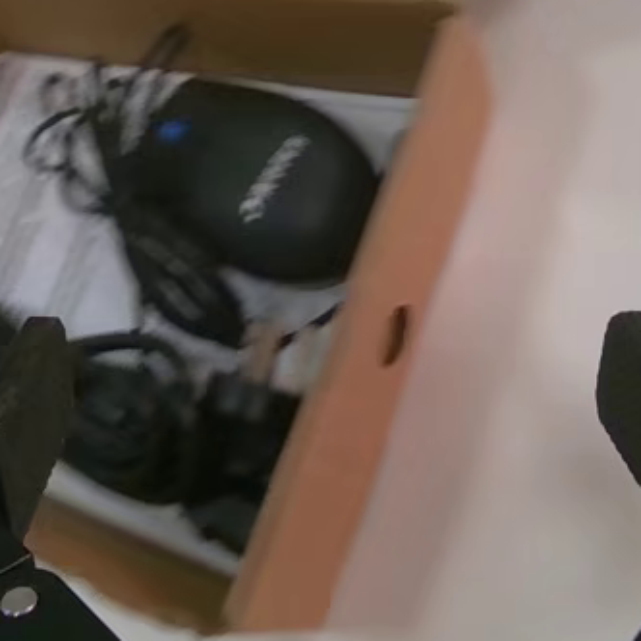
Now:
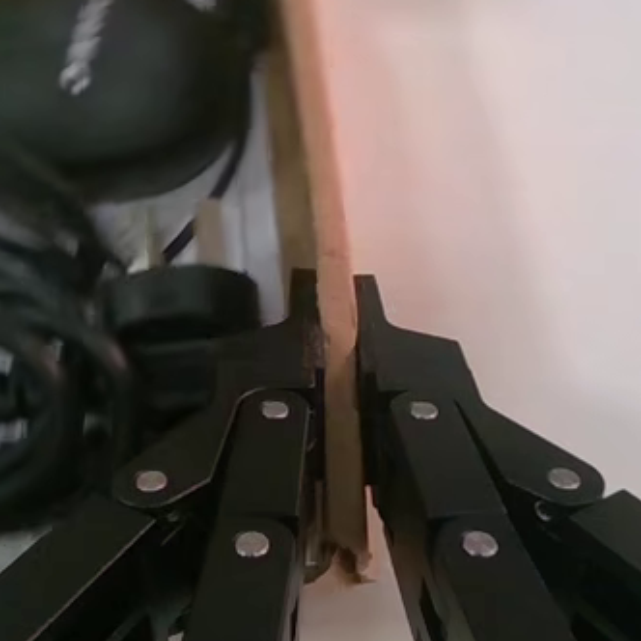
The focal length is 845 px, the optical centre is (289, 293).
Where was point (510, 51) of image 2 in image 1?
[560, 204]
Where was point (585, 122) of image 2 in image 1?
[627, 266]
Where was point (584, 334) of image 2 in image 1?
hidden
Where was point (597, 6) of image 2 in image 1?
[630, 164]
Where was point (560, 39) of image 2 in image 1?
[601, 194]
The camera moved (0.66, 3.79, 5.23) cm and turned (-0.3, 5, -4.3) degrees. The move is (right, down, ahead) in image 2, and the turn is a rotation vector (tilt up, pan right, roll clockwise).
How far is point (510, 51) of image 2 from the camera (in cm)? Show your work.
In image 1: (560, 204)
Lens distortion: small
With the camera's turn undone = (560, 204) rotated by (0.3, -5, 4.3) degrees = (487, 219)
Disparity in y = 219 - 51 = 168 px
Pixels from centre = 219 - 293 = -74 px
Depth = (focal length * move down - pixels from centre * move ahead) / disparity = (845 * 3.79 - (-74) * 5.23) / 168 = (3202.55 - (-387.02)) / 168 = 3589.57 / 168 = 21.4 cm
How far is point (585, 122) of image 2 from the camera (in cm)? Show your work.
In image 1: (627, 266)
Lens distortion: small
With the camera's turn undone = (627, 266) rotated by (0.3, -5, 4.3) degrees = (545, 284)
Disparity in y = 284 - 122 = 162 px
Pixels from centre = 284 - 293 = -9 px
Depth = (focal length * move down - pixels from centre * move ahead) / disparity = (845 * 3.79 - (-9) * 5.23) / 162 = (3202.55 - (-47.07)) / 162 = 3249.62 / 162 = 20.1 cm
